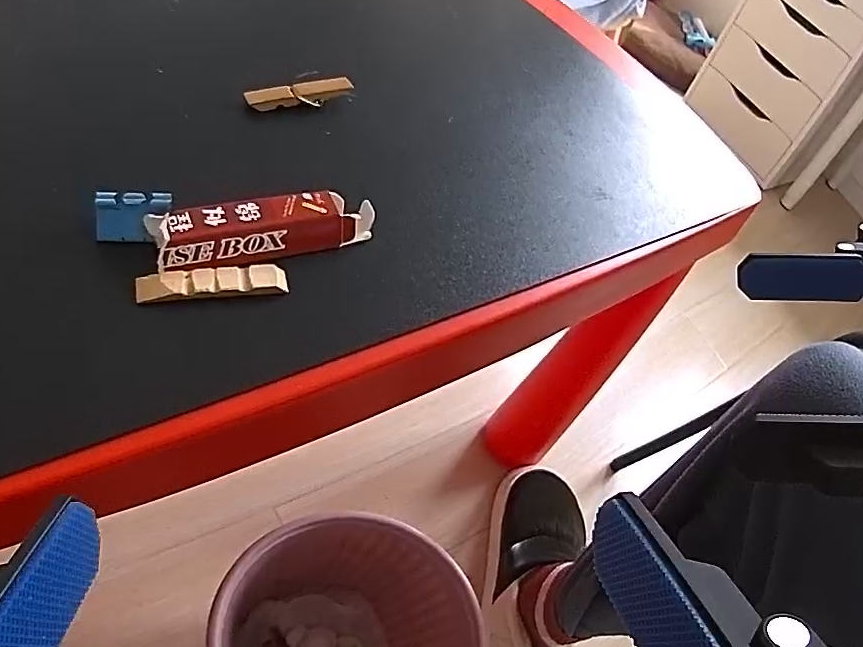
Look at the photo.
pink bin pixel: 347,643
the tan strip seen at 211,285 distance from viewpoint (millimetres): 233
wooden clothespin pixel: 298,96
